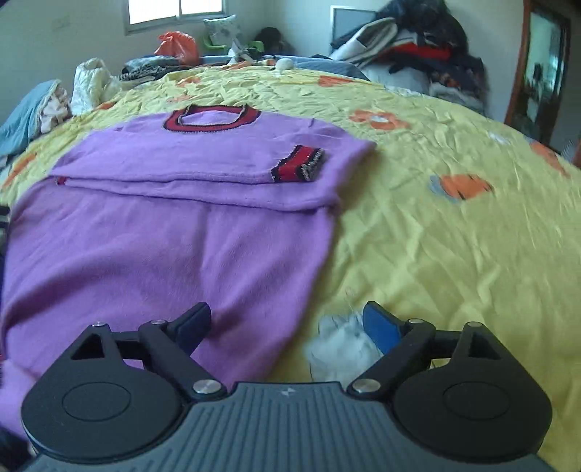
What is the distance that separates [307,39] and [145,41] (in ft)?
5.306

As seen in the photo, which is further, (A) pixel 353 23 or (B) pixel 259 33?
(B) pixel 259 33

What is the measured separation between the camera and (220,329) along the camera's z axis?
0.139m

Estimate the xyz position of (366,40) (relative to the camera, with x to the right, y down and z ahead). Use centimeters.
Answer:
(51.0, -135.3, 137.9)

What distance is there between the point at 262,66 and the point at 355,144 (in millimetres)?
744

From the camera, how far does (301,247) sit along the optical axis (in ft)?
0.588

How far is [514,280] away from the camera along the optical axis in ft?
0.510

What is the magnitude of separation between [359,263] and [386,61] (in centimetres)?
196.7

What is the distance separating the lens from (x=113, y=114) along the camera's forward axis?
0.507 m

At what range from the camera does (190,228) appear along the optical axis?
186 millimetres

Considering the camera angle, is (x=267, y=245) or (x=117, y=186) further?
(x=117, y=186)

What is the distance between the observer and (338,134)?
12.98 inches

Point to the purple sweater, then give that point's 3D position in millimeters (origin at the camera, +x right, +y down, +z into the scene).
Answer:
(163,247), at (-87, 2, 174)

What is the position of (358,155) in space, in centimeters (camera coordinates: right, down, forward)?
(7.2, -9.3, 26.8)

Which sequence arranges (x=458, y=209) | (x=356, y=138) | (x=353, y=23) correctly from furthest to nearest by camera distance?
1. (x=353, y=23)
2. (x=356, y=138)
3. (x=458, y=209)

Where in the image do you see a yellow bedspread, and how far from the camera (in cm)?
(454, 254), 18.0 cm

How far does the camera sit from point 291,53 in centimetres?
239.2

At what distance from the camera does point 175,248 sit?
0.174 metres

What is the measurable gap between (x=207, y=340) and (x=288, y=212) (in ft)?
0.366
